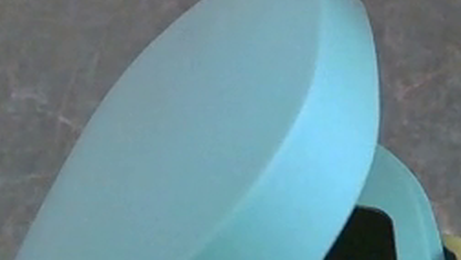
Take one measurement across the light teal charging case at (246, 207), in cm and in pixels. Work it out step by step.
Physical span ≈ 4.5 cm
Edges: (42, 207), (428, 207)
Apparent span = 428 - 42 = 386 px
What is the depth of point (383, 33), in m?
0.648
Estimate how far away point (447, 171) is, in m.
0.534
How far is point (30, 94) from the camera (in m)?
0.547
